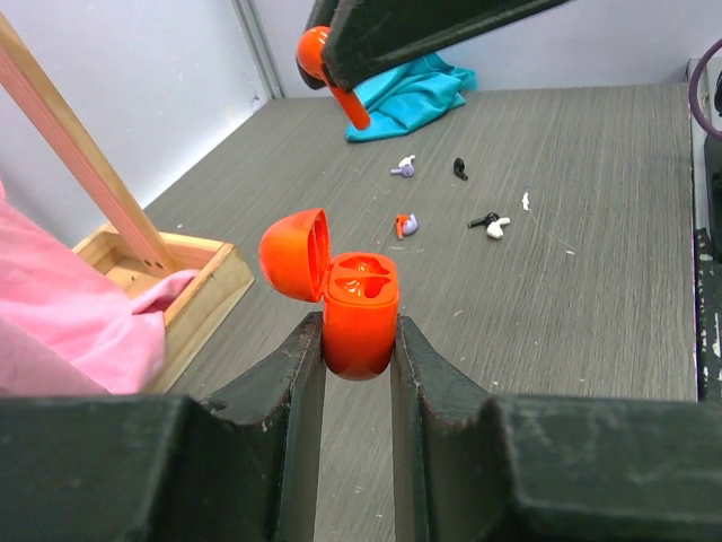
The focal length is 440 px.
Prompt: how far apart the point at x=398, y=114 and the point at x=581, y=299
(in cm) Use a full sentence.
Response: The estimated distance from the point at x=581, y=299 to the point at x=398, y=114 is 41.0 cm.

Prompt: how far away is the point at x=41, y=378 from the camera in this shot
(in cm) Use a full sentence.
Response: From the viewpoint of this photo, the point at x=41, y=378 is 25.7 cm away.

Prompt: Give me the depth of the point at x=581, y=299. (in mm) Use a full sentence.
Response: Looking through the camera, the point at x=581, y=299 is about 372 mm away.

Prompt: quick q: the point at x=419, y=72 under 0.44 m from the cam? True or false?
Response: False.

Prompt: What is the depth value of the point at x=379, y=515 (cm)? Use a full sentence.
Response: From the viewpoint of this photo, the point at x=379, y=515 is 28.8 cm away.

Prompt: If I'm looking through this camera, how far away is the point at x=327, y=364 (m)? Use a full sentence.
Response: The camera sees the point at x=327, y=364 at a depth of 0.125 m.

